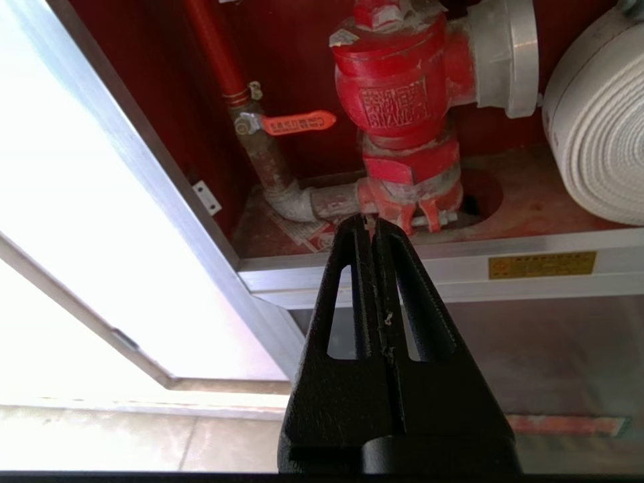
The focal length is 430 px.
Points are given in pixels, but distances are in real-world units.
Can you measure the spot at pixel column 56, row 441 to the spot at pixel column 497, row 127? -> 183.3 cm
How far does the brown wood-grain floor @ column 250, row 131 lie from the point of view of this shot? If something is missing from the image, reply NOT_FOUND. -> NOT_FOUND
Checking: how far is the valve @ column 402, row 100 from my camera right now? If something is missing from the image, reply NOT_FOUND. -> 34.1 cm
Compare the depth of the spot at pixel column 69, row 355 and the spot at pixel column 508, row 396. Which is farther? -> The spot at pixel column 69, row 355
